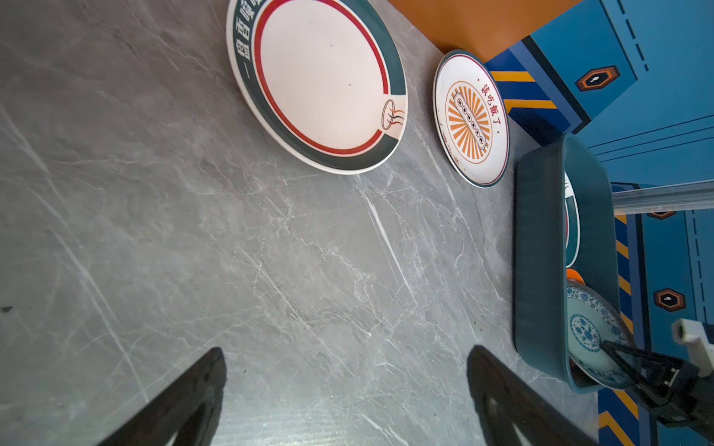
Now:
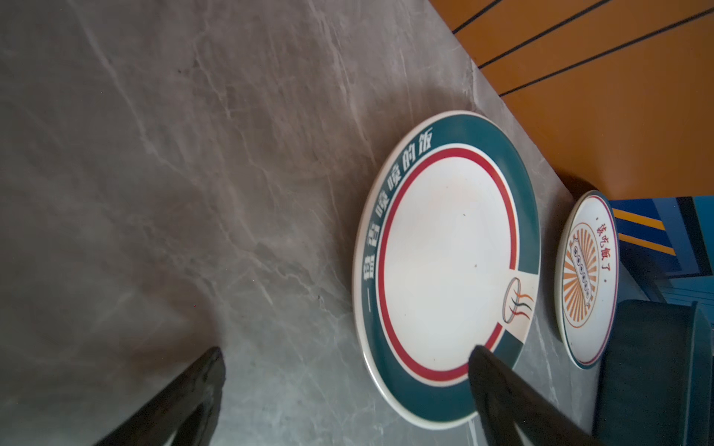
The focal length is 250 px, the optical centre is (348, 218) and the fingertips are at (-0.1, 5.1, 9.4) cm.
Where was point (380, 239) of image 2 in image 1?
[252, 38]
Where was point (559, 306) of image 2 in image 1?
[446, 138]
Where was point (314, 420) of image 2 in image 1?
[225, 156]
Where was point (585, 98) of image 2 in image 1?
out of view
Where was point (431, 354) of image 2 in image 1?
[318, 134]
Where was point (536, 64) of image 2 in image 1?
out of view
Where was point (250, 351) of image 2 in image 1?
[167, 95]
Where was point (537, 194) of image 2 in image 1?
[411, 51]
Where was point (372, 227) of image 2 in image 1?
[239, 21]
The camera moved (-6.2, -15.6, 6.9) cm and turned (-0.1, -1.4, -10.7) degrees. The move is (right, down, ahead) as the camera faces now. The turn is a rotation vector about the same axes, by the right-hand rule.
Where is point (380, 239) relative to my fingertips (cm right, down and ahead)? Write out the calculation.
Match in image 1: (252, 38)
Lens distortion: small, but non-square pixels can throw off triangulation
Estimated depth: about 13.2 cm
Right of the camera = (x - centre x) * depth / focal length = (380 - 348) * 13.2 / 250 = 1.7 cm
Down from the camera = (y - centre y) * depth / focal length = (239 - 218) * 13.2 / 250 = 1.1 cm
From the fingertips = (right, down, depth) - fingertips = (1.7, 1.1, 13.2) - (-0.1, 5.1, 9.4) = (1.8, -4.0, 3.8) cm
Would the fingertips close on that exact spot? no
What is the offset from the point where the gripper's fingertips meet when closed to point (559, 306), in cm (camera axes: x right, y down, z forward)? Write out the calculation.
Match in image 1: (446, 138)
Lens distortion: small
Corrected for the turn = (446, 138) rotated by (0.1, 1.4, 10.7) degrees = (467, 157)
Shift in y = 157 - 306 = -149 px
Pixels from centre = 157 - 218 = -61 px
Depth = (focal length * move down - pixels from centre * move ahead) / shift = (250 * (-15.6) - (-61) * 6.9) / (-149) = (-3900 - (-420.9)) / (-149) = -3479.1 / (-149) = 23.3 cm
Right of the camera: about 19.8 cm
Down from the camera: about 7.7 cm
From the fingertips = (right, down, depth) - fingertips = (19.8, 7.7, 23.3) - (-0.1, 5.1, 9.4) = (19.9, 2.6, 13.9) cm
Would the fingertips close on that exact spot? no
